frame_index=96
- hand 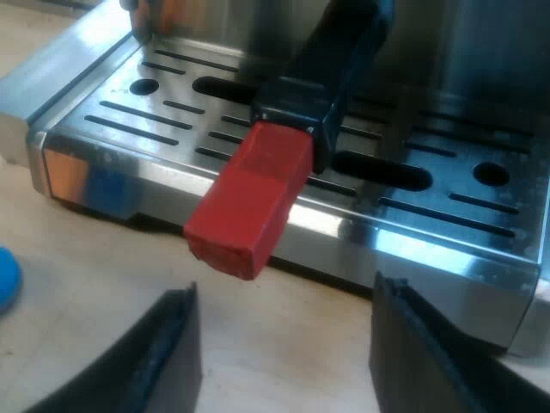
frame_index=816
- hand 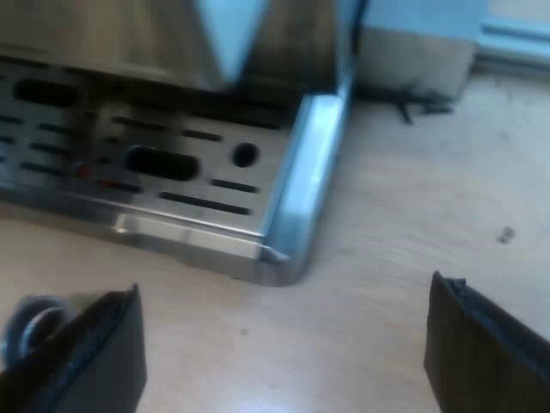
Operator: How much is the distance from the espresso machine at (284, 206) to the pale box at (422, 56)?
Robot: approx. 0.143 meters
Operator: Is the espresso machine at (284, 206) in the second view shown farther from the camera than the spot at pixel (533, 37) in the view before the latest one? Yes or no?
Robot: yes
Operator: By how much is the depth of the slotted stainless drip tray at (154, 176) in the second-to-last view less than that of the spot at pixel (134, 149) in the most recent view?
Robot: 0.070 meters
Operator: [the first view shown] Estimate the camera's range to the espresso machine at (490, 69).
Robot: approx. 0.309 meters
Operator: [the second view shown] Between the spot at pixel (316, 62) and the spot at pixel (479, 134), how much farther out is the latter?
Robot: approx. 0.058 meters
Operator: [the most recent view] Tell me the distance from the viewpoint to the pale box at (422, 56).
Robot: approx. 0.363 meters
